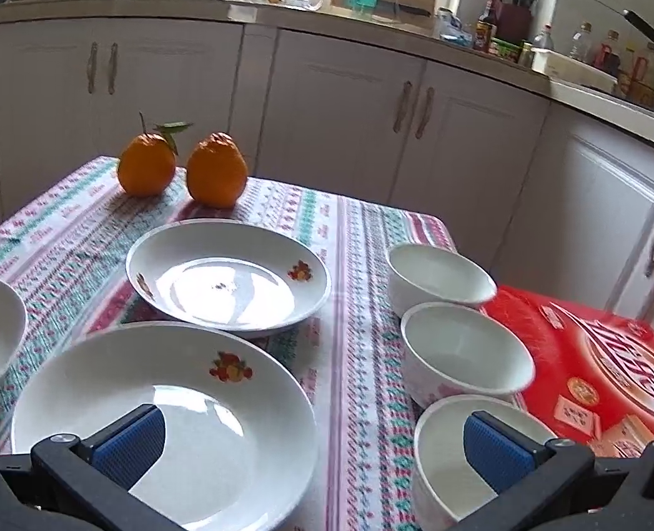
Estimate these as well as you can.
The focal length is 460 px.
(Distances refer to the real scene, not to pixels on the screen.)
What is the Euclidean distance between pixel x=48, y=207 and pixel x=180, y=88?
74.9 centimetres
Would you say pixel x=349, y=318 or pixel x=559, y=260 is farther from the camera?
Pixel x=559, y=260
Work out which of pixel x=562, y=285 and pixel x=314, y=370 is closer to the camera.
Pixel x=314, y=370
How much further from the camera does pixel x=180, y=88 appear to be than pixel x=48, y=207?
63.3 centimetres
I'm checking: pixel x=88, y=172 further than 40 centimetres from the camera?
Yes
